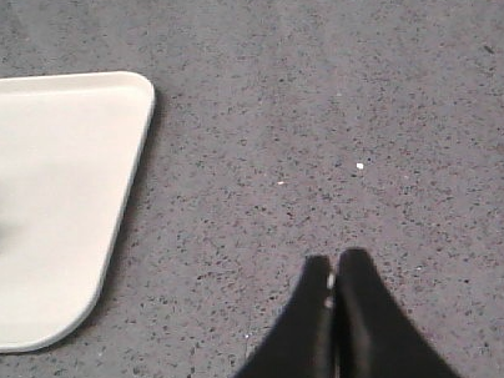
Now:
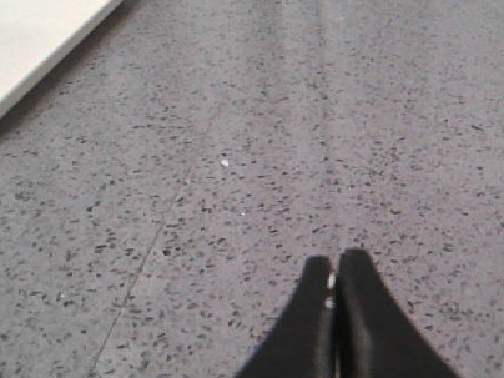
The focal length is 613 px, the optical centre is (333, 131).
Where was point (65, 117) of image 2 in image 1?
[144, 274]
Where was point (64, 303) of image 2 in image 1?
out of view
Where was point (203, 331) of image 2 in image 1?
out of view
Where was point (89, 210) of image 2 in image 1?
[189, 376]
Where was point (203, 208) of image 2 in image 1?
hidden
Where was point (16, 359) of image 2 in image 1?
out of view
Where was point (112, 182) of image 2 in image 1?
[198, 343]
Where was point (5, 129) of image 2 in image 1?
[104, 296]
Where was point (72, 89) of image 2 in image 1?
[140, 236]
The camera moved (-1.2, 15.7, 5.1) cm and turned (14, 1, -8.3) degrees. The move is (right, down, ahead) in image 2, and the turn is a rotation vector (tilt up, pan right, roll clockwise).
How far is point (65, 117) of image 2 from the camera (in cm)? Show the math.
Match in image 1: (144, 274)
Lens distortion: small
Corrected for the turn = (144, 274) rotated by (-14, -1, 8.3) degrees = (83, 412)
Disparity in y = 412 - 117 = 295 px
Pixels from centre = 412 - 131 = 281 px
Depth = (focal length × move down - pixels from centre × move ahead) / disparity = (613 × 15.7 - 281 × 5.1) / 295 = (9624.1 - 1433.1) / 295 = 8191 / 295 = 27.8 cm
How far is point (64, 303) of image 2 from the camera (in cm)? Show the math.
Match in image 1: out of view, so can't triangulate
Depth by eye ≈ 19.0 cm
